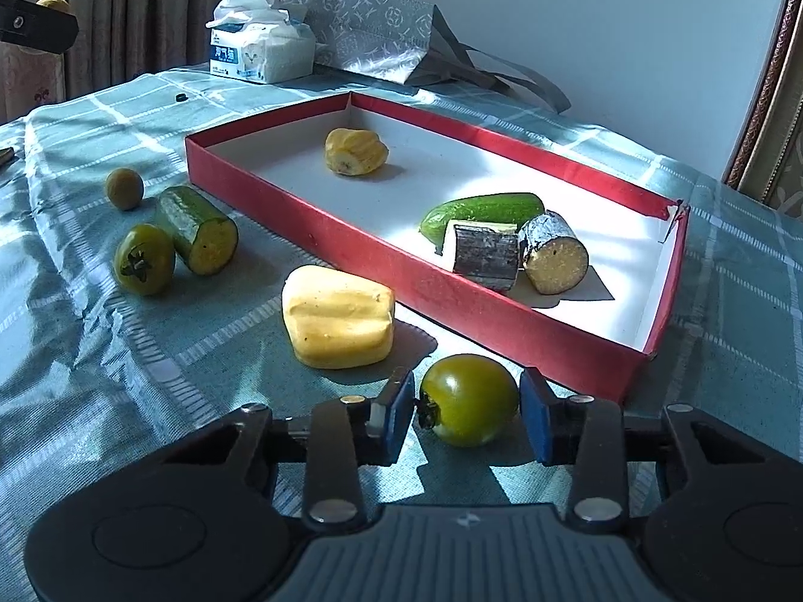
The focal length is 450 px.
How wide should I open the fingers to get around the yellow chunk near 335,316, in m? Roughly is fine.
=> 0.05 m.
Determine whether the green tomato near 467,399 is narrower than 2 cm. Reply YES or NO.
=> NO.
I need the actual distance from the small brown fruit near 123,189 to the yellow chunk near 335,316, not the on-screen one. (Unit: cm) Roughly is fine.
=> 19 cm.
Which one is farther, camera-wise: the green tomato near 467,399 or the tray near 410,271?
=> The tray.
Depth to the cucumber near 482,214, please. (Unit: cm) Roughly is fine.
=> 25 cm.
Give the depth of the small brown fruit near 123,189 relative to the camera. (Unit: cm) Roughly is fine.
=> 23 cm.
